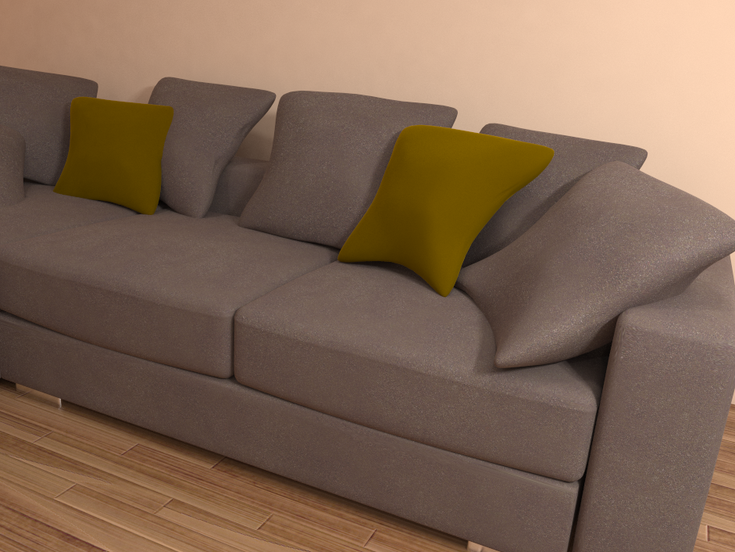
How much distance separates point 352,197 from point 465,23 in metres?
1.00

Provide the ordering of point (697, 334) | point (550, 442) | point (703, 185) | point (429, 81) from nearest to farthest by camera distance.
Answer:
point (697, 334), point (550, 442), point (703, 185), point (429, 81)

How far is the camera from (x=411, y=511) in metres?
1.90

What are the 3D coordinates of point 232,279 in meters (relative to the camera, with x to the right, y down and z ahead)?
(-0.43, 0.01, 2.19)

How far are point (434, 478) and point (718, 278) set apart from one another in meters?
0.94

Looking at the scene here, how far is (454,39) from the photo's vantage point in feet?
9.73

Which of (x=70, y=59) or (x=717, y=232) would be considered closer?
(x=717, y=232)

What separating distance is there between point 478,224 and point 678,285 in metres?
0.65

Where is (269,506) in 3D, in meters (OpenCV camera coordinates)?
(-0.29, 0.67, 2.01)

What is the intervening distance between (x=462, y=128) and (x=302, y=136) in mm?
775

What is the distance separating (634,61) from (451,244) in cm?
122

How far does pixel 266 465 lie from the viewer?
2.08 meters

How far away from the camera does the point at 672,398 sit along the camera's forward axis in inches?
60.0

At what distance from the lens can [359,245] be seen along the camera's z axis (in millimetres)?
2383

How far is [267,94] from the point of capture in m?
3.04

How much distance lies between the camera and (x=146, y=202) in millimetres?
2960

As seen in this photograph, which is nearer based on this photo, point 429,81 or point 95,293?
point 95,293

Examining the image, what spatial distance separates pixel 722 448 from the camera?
98.7 inches

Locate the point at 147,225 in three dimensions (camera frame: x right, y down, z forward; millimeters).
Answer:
(-859, -196, 2706)

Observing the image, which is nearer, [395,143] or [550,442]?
[550,442]

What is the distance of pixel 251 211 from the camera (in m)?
2.79

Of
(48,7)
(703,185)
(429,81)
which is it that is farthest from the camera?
(48,7)

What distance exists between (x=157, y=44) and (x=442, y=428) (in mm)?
2758
